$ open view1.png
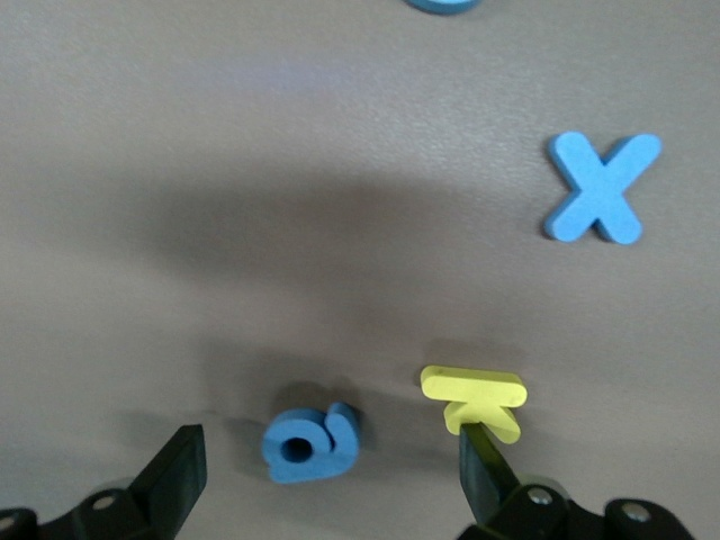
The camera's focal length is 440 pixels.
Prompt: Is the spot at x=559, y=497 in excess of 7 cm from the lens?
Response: Yes

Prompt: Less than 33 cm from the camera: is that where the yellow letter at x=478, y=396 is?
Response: Yes

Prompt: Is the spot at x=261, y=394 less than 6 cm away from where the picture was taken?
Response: No

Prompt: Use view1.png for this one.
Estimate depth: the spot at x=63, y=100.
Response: 13 cm

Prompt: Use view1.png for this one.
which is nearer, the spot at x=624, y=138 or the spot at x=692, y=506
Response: The spot at x=624, y=138

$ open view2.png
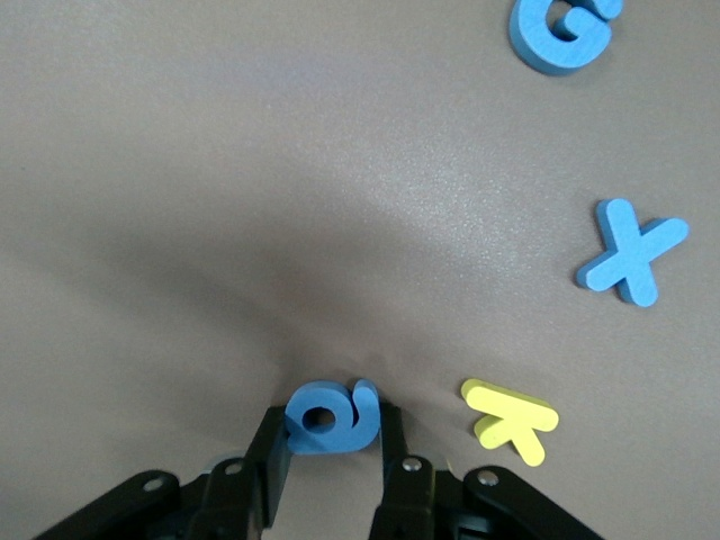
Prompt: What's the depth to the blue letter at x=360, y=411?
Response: 14 cm

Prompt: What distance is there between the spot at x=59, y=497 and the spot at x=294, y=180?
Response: 14 cm

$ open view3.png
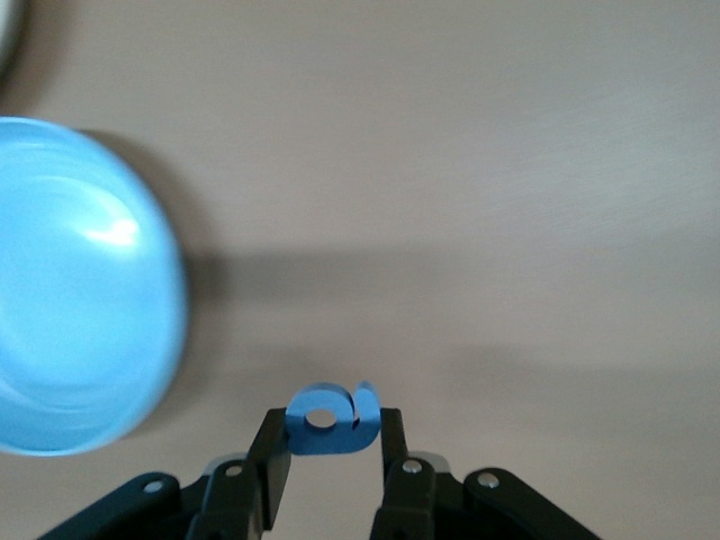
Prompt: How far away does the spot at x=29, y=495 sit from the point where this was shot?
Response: 29 cm

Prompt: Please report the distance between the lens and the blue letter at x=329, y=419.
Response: 16 cm

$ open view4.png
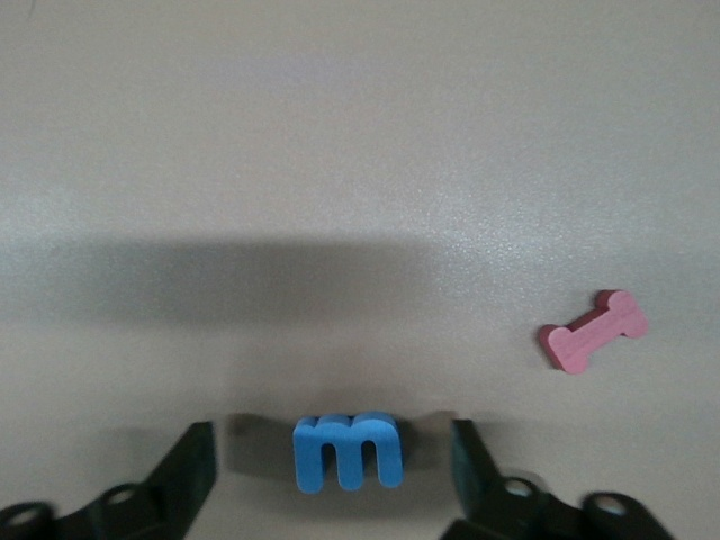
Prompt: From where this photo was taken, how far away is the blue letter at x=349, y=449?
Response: 15 cm

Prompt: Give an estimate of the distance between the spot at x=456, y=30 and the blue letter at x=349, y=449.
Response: 15 cm

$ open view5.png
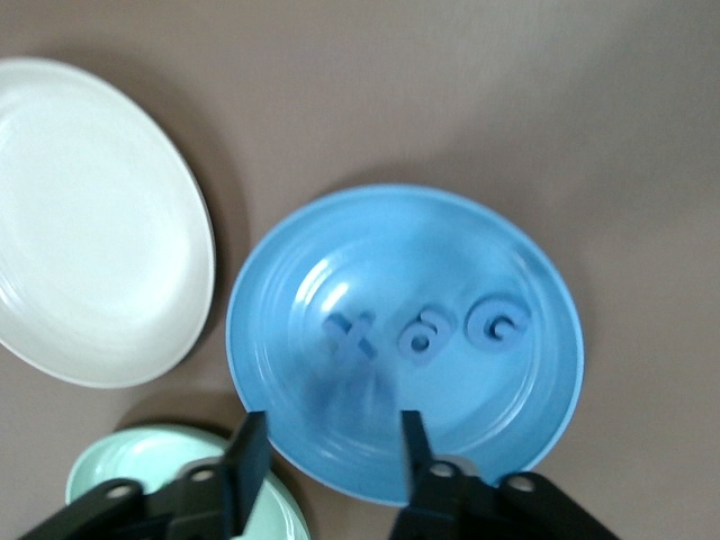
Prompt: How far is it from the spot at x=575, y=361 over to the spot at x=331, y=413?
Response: 15 cm

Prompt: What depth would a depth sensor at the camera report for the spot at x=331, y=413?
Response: 29 cm

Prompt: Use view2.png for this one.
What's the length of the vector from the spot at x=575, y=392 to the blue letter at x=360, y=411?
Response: 8 cm

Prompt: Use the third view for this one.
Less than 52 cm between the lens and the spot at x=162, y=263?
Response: Yes

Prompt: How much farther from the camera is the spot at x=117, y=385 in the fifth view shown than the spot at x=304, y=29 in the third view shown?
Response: 6 cm

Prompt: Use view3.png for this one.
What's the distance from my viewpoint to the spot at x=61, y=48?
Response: 25 cm

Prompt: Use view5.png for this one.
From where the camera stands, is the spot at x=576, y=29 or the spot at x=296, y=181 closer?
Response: The spot at x=576, y=29

